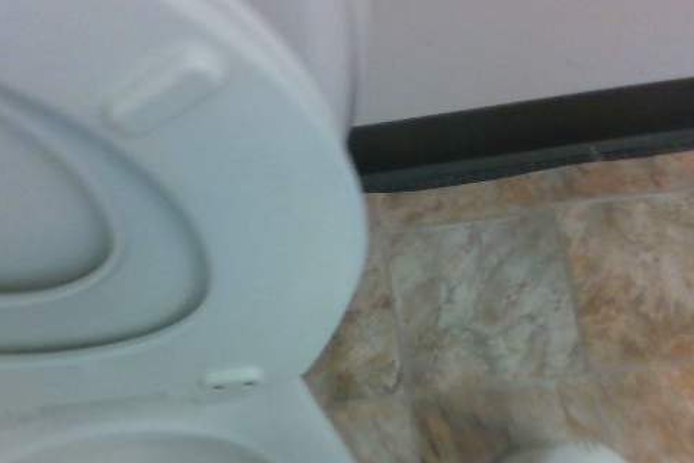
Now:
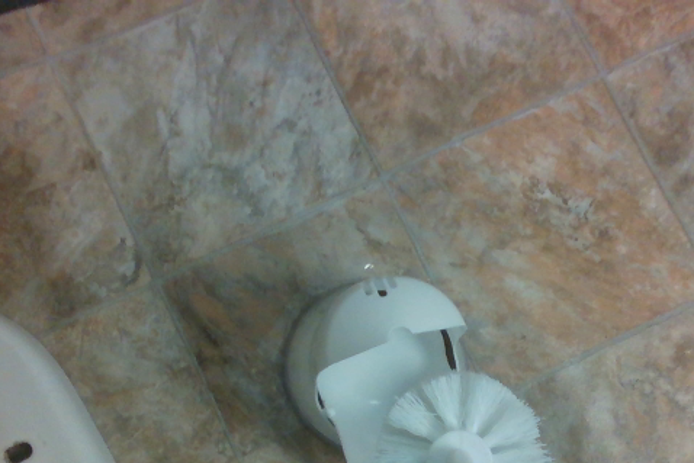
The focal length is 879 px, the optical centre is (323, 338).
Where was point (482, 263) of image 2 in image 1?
[650, 461]
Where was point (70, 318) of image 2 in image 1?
[340, 404]
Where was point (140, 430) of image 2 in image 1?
out of view
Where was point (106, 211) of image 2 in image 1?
[387, 339]
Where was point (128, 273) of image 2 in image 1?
[390, 385]
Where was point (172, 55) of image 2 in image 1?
[462, 249]
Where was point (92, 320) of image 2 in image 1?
[355, 410]
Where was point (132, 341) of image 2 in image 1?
[378, 434]
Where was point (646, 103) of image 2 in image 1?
out of view
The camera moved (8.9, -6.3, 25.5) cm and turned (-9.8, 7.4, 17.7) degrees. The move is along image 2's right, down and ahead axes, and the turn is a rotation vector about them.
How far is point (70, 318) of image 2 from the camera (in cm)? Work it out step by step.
In image 1: (340, 404)
Lens distortion: small
Without the rotation = (340, 404) rotated by (9.8, -7.4, -17.7) degrees = (224, 265)
Disparity in x = 224 - 70 = 154 px
Pixels from centre = 224 - 323 = -99 px
Depth = (focal length · move right - pixels from centre · move ahead) / disparity = (879 · 8.9 - (-99) · 25.5) / 154 = (7823.1 - (-2524.5)) / 154 = 10347.6 / 154 = 67.2 cm
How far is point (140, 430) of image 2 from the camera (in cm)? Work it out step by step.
In image 1: out of view, so can't triangulate
Estimated depth ≈ 67.0 cm
